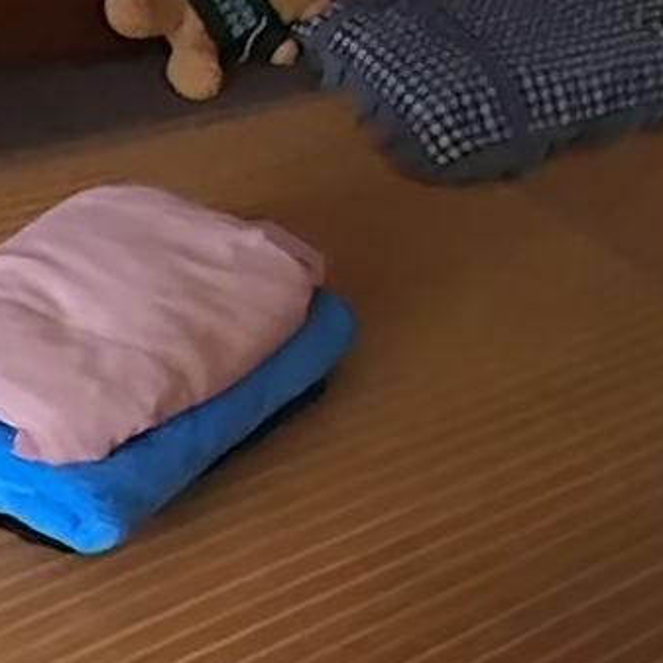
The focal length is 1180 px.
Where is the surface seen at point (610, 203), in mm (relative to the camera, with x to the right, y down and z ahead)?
(312, -143, 1305)

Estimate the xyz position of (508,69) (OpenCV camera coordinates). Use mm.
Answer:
(199, -295, 1316)

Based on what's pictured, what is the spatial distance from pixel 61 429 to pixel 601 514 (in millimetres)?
407

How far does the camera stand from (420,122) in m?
1.306

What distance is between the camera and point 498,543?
0.879 metres

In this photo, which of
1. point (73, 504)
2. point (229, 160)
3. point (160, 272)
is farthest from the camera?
point (229, 160)

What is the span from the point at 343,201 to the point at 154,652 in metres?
0.582

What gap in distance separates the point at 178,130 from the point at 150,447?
59.6 cm

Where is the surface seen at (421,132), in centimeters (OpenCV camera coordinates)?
(10.1, -22.1, 130.3)

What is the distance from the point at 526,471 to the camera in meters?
0.937

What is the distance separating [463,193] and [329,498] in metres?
0.461

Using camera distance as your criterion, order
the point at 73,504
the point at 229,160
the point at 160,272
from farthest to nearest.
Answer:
the point at 229,160 → the point at 160,272 → the point at 73,504

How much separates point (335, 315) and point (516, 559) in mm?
253

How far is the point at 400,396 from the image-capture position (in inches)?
39.06

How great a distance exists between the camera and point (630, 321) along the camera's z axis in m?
1.081

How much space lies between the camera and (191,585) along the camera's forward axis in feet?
2.751

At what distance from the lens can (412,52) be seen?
4.411 feet

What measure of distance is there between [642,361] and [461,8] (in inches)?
22.14

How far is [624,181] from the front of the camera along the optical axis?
1.308 metres

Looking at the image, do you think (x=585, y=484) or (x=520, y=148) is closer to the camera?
(x=585, y=484)

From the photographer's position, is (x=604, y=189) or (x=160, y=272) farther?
(x=604, y=189)

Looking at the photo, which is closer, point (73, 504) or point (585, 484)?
point (73, 504)

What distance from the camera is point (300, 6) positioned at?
4.831 ft
